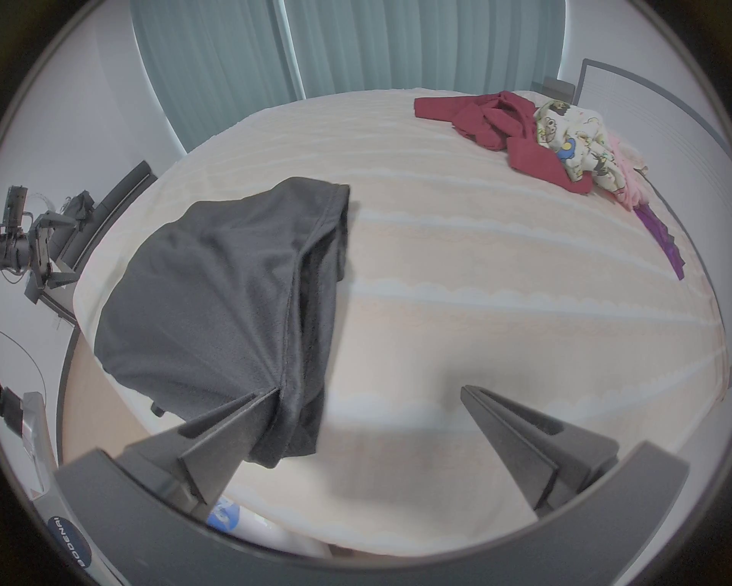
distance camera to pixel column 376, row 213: 175 mm
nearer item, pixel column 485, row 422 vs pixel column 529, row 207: pixel column 485, row 422
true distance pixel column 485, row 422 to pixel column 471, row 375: 36 mm
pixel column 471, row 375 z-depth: 98 mm
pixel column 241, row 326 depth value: 107 mm
